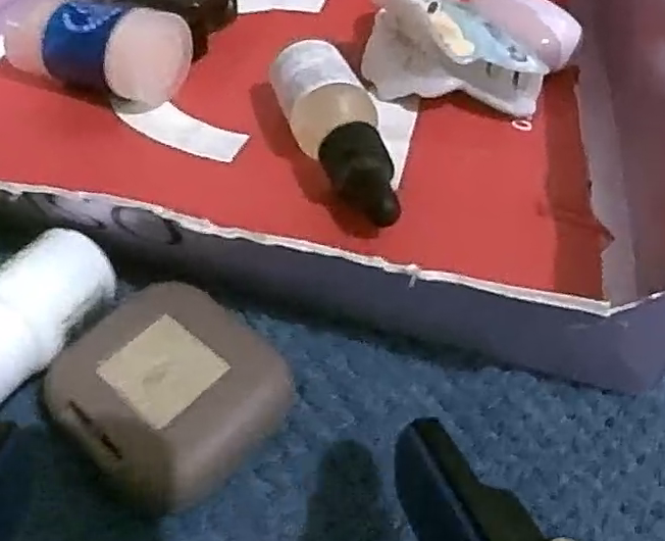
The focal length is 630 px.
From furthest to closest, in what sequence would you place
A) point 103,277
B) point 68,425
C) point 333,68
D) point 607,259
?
point 333,68 → point 607,259 → point 103,277 → point 68,425

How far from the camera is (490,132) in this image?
220mm

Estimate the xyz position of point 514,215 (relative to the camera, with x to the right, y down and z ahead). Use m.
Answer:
(0.057, -0.017, 0.189)

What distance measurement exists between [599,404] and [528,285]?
3.8 cm

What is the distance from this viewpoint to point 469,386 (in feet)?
0.510

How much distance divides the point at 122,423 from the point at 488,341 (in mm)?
87

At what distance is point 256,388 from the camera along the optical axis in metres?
0.135

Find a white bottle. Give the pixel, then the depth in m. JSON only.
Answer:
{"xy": [17, 334], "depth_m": 0.125}

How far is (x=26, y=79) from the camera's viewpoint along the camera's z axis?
0.239m

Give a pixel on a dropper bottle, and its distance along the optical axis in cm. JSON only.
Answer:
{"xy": [334, 113], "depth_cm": 19.1}

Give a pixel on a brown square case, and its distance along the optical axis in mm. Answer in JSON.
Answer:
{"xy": [170, 395], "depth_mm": 131}

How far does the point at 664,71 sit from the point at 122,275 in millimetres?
185

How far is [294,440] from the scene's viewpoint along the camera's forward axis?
14.3 centimetres

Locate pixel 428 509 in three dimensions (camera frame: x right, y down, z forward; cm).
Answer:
(1.7, 3.9, 9.7)

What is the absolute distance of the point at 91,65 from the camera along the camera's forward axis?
0.210 meters

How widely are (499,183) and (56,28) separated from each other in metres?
0.172

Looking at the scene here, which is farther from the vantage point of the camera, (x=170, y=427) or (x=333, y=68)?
(x=333, y=68)

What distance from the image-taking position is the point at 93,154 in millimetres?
205

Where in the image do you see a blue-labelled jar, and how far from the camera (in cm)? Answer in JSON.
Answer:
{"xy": [99, 47], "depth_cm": 20.5}

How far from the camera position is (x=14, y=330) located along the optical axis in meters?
0.125

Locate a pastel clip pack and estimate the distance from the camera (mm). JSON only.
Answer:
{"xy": [466, 47], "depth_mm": 213}

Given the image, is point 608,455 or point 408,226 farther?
point 408,226
